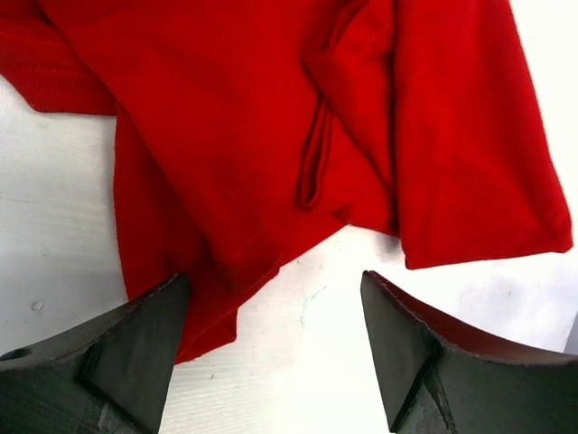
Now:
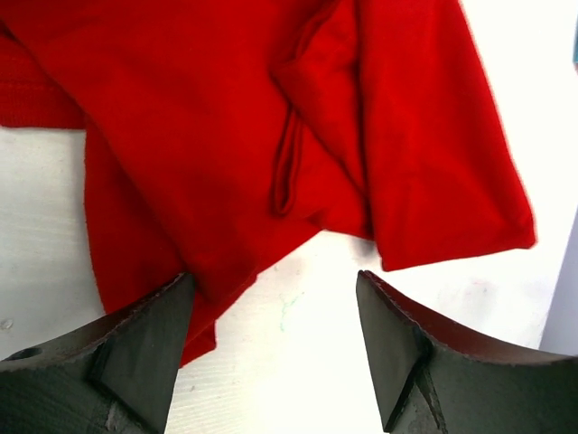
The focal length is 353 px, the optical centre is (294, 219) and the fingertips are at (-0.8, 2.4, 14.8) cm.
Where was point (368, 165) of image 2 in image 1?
[398, 160]
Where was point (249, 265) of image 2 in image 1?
[272, 257]
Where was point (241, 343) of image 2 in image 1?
[260, 335]
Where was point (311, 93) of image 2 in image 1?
[343, 84]
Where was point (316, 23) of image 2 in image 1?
[352, 11]
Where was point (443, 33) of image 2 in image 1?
[485, 22]
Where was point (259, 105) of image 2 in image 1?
[289, 95]
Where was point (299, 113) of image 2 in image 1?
[329, 104]
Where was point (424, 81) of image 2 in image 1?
[460, 74]
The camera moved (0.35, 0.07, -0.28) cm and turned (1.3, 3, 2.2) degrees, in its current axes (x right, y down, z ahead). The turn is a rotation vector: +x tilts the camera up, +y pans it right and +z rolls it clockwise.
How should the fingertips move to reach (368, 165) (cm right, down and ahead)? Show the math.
In image 1: (398, 160)
Lens distortion: small
Without the rotation = (398, 160) rotated by (-1.3, -3, -2.2) degrees = (376, 165)
Disparity in x = 376 - 368 = 8 px, too small to triangulate
Estimated depth: about 20.0 cm
Right of the camera = (x - centre x) * depth / focal length = (368 - 294) * 20.0 / 353 = 4.2 cm
Down from the camera = (y - centre y) * depth / focal length = (165 - 219) * 20.0 / 353 = -3.1 cm
From the fingertips = (right, down, depth) - fingertips = (4.2, -3.1, 20.0) - (-0.8, 2.4, 14.8) = (5.0, -5.5, 5.2) cm
If I closed now, would that point be between the fingertips? no
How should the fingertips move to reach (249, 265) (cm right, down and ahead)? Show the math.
In image 1: (272, 257)
Lens distortion: small
Without the rotation = (272, 257) rotated by (-1.3, -3, -2.2) degrees = (255, 266)
Disparity in x = 255 - 249 = 6 px, too small to triangulate
Estimated depth: about 16.8 cm
Right of the camera = (x - centre x) * depth / focal length = (249 - 294) * 16.8 / 353 = -2.1 cm
Down from the camera = (y - centre y) * depth / focal length = (265 - 219) * 16.8 / 353 = 2.2 cm
From the fingertips = (right, down, depth) - fingertips = (-2.1, 2.2, 16.8) - (-0.8, 2.4, 14.8) = (-1.3, -0.2, 2.0) cm
If I closed now, would that point be between the fingertips? no
